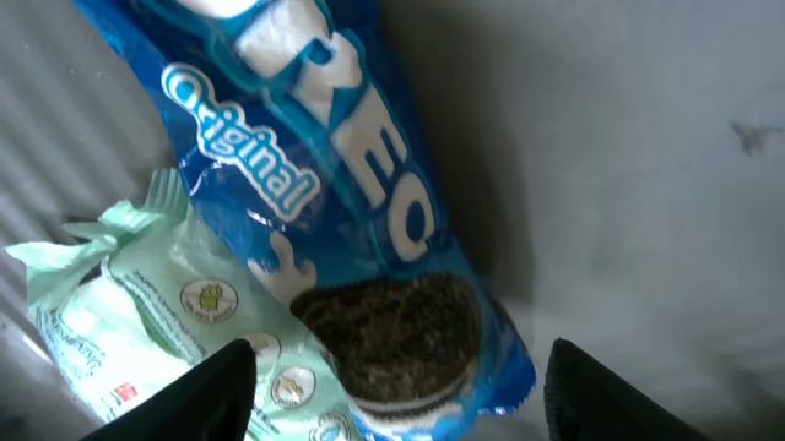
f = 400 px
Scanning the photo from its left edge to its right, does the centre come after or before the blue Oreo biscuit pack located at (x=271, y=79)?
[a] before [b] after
b
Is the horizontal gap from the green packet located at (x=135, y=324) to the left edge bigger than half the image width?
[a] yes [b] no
b
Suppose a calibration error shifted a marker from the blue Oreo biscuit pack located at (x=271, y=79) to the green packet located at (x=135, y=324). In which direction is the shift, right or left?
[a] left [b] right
a
